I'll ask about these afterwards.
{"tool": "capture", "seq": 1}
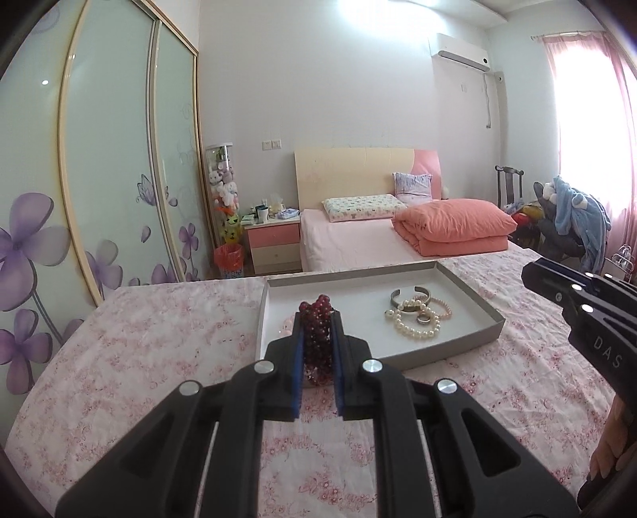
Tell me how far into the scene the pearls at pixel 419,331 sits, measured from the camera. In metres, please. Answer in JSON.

{"estimate_m": 0.300}

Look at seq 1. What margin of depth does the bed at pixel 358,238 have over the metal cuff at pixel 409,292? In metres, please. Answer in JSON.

{"estimate_m": 1.121}

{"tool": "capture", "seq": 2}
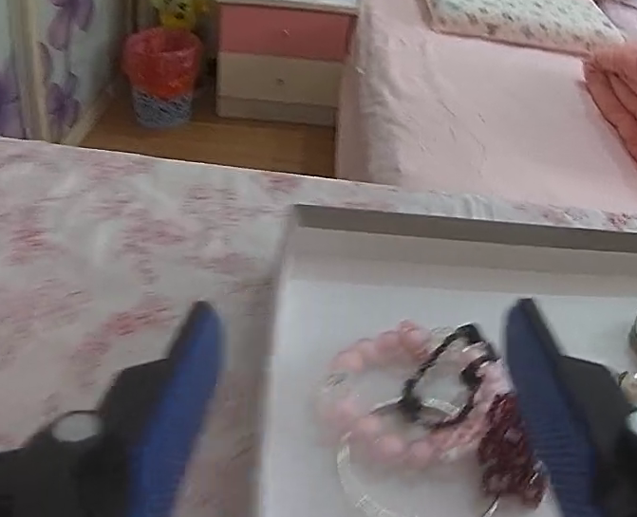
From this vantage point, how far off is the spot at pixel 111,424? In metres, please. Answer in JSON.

{"estimate_m": 0.082}

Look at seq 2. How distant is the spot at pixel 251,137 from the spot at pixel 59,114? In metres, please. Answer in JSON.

{"estimate_m": 0.641}

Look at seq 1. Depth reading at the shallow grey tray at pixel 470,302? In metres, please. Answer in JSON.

{"estimate_m": 0.331}

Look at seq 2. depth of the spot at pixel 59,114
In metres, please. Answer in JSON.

{"estimate_m": 1.619}

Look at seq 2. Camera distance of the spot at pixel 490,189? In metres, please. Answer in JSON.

{"estimate_m": 1.005}

